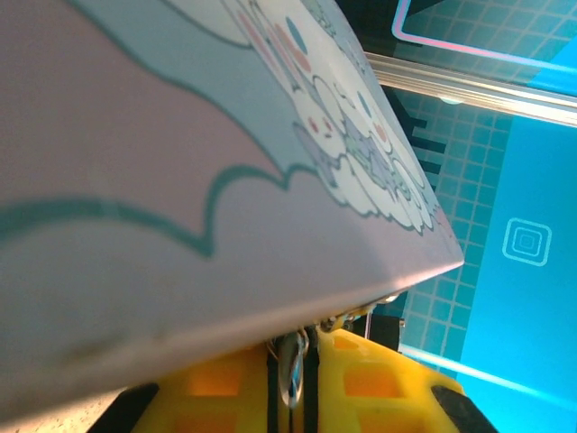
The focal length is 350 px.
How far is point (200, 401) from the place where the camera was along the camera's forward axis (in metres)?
0.058

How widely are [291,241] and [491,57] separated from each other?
706 mm

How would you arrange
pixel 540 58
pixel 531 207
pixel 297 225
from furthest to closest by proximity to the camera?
pixel 531 207 → pixel 540 58 → pixel 297 225

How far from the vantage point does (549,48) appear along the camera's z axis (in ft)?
1.816

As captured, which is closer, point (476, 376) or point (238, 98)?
point (238, 98)

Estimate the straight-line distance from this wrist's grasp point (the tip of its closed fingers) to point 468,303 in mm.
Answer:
622

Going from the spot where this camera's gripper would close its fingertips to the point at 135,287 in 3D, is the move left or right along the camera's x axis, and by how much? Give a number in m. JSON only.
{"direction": "left", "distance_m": 0.018}

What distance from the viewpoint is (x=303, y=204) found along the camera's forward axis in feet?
0.223

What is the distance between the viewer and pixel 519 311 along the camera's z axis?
604 millimetres

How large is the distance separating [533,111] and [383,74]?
287 mm

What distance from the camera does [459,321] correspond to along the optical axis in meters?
0.610

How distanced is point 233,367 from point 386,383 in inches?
1.17

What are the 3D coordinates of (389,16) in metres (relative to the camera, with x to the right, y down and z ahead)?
(0.170, -0.337, 0.589)

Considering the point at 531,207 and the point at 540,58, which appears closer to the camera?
the point at 540,58

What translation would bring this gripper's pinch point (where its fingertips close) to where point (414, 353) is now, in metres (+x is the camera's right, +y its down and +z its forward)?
(0.218, 0.205, 0.515)

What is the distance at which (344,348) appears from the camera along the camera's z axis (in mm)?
76

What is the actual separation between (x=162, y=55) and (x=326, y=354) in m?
0.063

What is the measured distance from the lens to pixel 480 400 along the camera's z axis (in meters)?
0.583

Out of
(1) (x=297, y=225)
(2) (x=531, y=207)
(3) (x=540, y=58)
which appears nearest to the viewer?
(1) (x=297, y=225)

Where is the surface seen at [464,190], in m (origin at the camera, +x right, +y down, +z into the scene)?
(0.331, -0.047, 0.654)

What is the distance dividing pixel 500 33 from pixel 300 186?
65.6 centimetres

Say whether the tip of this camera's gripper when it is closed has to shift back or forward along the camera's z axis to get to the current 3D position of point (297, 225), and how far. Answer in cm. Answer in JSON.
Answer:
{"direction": "back", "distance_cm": 2.9}

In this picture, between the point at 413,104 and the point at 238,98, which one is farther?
the point at 413,104

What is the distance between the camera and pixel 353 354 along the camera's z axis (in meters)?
0.074

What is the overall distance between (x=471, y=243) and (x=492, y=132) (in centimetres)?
22.1

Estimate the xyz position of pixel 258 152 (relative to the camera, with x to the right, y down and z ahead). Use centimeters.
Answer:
(-0.5, -1.1, 6.3)

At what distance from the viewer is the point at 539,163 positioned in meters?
0.648
